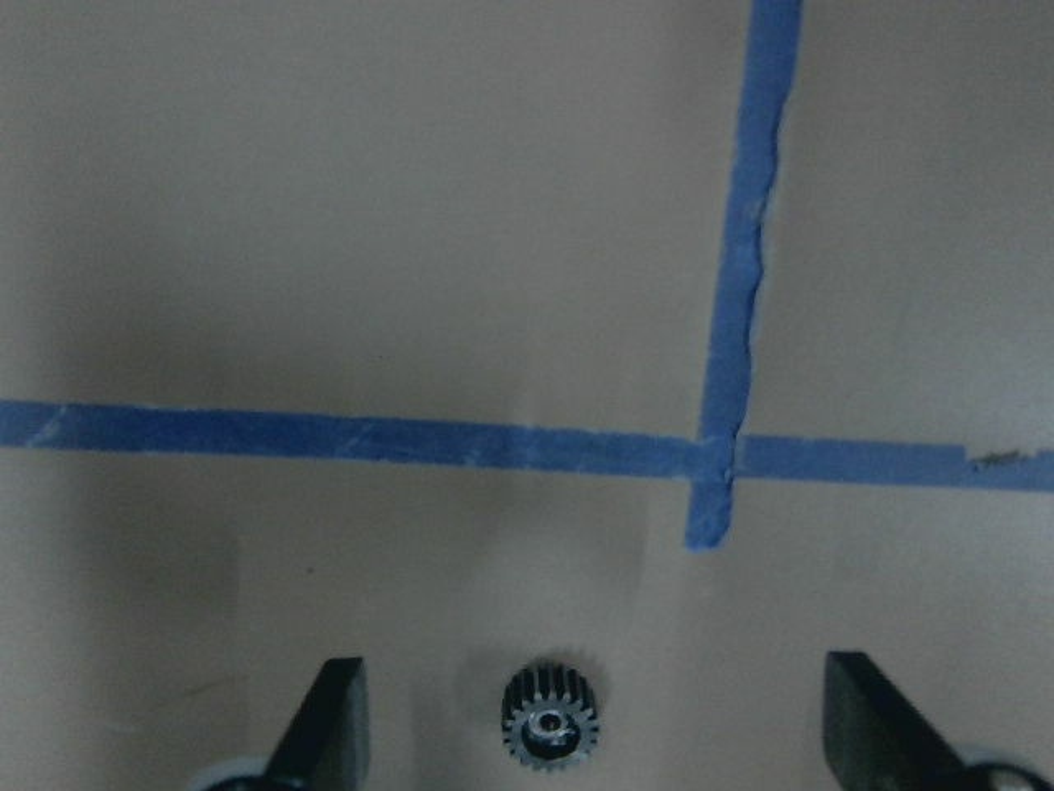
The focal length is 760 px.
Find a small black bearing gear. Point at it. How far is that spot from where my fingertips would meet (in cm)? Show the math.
Where the fingertips would meet: pixel (590, 672), depth: about 16.0 cm
Small black bearing gear: pixel (550, 729), depth: about 17.5 cm
Ahead = object depth - fingertip depth = 17.5 - 16.0 = 1.5 cm
Right of the fingertips: about -0.8 cm
Down from the fingertips: about 1.8 cm
Straight-line distance = sqrt(ahead^2 + right^2 + down^2) = sqrt(1.5^2 + (-0.8)^2 + 1.8^2) = 2.5 cm
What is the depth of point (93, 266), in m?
0.150
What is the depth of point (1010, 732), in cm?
18.8
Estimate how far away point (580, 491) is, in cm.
16.6
